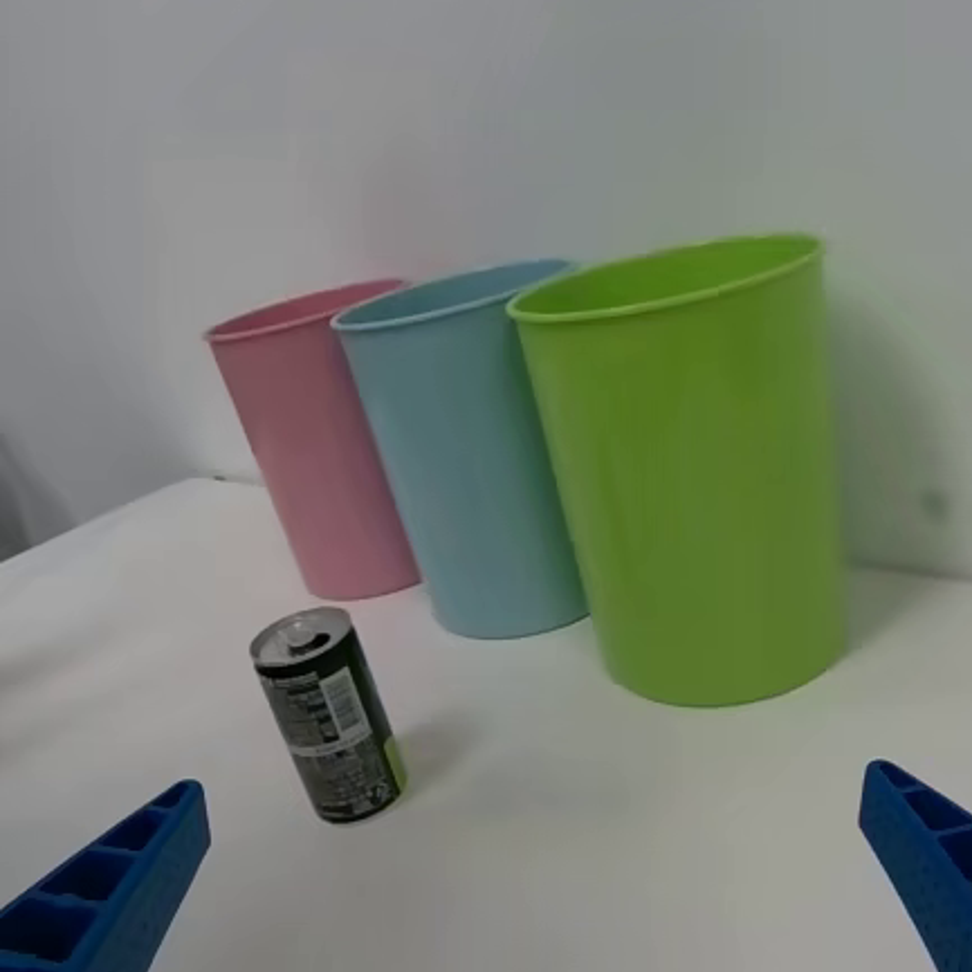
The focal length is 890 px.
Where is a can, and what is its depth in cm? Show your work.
Location: (331, 714)
Edge pixels: (291, 616), (371, 816)
Size in the image = √((371 - 291)² + (816 - 616)²) = 215 px
Physical size ≈ 11.2 cm
Depth = focal length × physical size / size in the image = 890 × 11.2 / 215 = 46.4 cm
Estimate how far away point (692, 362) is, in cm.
39.4
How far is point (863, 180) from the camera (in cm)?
47.3
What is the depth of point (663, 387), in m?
0.401
